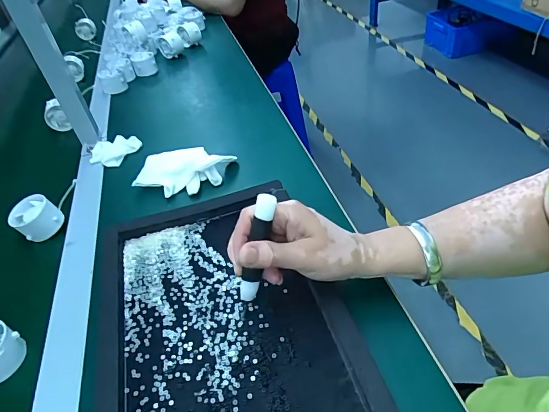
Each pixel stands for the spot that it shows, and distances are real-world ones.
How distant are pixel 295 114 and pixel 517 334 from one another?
1.217m

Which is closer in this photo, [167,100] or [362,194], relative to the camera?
[167,100]

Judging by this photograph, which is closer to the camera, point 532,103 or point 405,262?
point 405,262

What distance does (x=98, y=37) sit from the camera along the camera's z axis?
119.4 centimetres

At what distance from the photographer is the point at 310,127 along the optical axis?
6.693 feet

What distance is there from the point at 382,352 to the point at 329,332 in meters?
0.048

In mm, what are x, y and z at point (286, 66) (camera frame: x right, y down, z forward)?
(48, -570, 1572)

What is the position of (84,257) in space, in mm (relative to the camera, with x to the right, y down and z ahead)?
(-222, 61, 453)

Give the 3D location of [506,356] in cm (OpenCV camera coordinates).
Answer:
(62.4, 40.4, 103.7)

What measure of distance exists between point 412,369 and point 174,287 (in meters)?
0.236

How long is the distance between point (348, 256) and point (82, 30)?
120.1cm

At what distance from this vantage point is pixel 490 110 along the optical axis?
2.055m

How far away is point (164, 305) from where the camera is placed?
381mm

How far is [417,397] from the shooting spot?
0.306 metres

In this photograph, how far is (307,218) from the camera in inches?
12.78

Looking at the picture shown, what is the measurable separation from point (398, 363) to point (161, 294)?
23.3cm

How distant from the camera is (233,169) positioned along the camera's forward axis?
560 millimetres

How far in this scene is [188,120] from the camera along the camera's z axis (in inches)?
27.44

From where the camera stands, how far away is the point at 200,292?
387 mm

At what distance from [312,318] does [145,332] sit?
0.157 m

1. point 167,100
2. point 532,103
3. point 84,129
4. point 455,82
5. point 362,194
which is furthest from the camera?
point 455,82

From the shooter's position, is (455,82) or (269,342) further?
(455,82)

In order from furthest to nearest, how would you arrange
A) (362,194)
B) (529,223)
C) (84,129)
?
(362,194) → (84,129) → (529,223)
